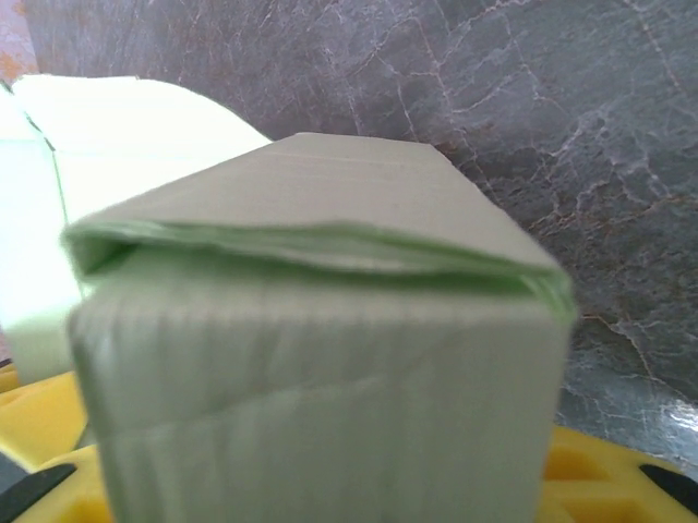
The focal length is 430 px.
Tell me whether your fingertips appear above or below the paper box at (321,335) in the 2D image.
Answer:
The fingertips appear below the paper box at (321,335) in the 2D image.
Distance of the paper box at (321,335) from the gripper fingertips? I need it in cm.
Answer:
That's about 5.2 centimeters.
